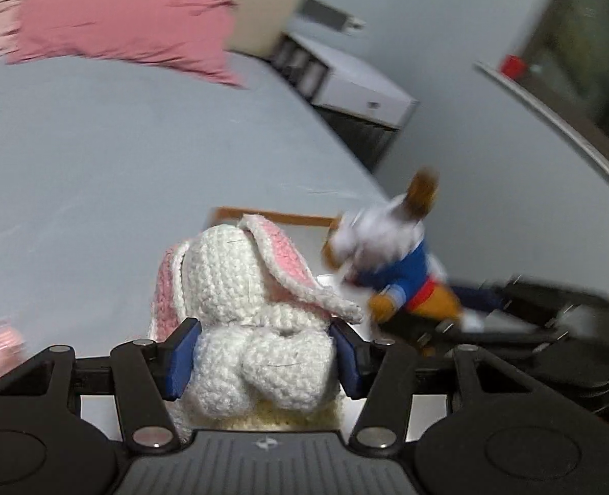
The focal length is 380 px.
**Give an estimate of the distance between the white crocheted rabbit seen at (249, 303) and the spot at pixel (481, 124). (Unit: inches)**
57.6 inches.

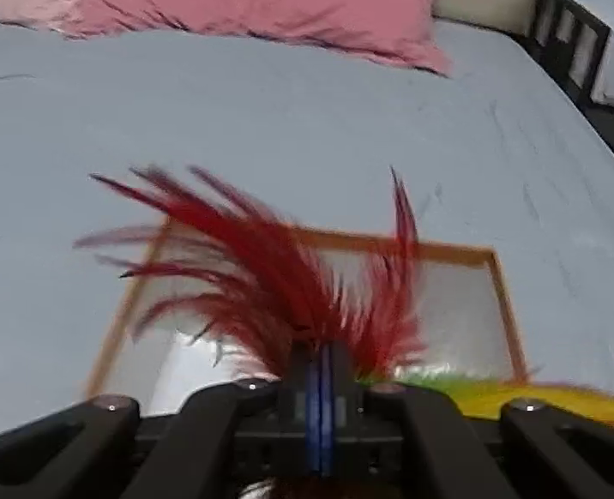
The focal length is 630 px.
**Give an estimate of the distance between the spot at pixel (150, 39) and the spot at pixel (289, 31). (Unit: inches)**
9.6 inches.

